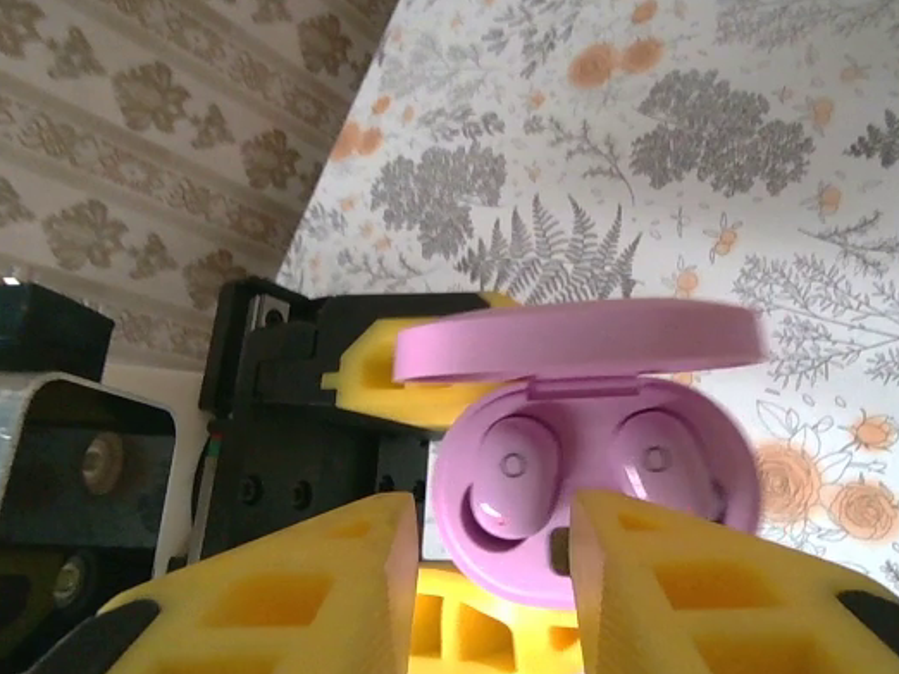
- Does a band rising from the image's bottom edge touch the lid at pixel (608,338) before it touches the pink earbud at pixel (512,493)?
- No
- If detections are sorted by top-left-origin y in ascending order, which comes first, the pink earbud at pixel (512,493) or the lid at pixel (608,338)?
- The lid
